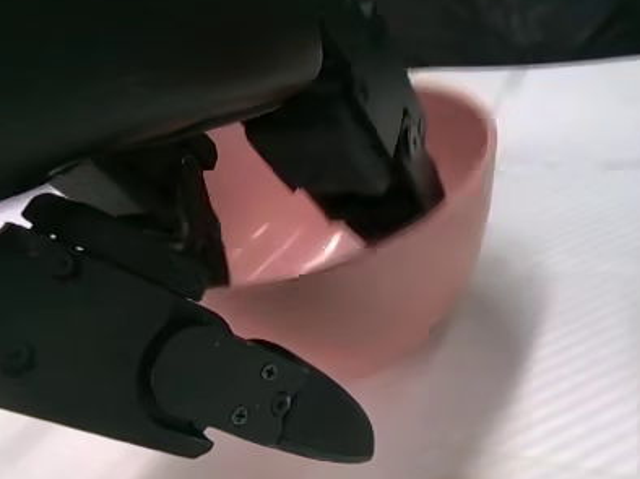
nearest pick (the surface at (x=294, y=377), the surface at (x=322, y=351)):
surface at (x=294, y=377)
camera-to-surface at (x=415, y=258) distance (mm):
133
more distant: the surface at (x=423, y=265) or the surface at (x=523, y=112):
surface at (x=523, y=112)
measured depth of the surface at (x=233, y=414) (mm):
104
spatial distance the surface at (x=322, y=351) to the surface at (x=294, y=377) (mm):
35
the surface at (x=252, y=301) distance to camera (mm):
131
spatial distance the surface at (x=233, y=414) to the surface at (x=423, y=265) (mm):
54
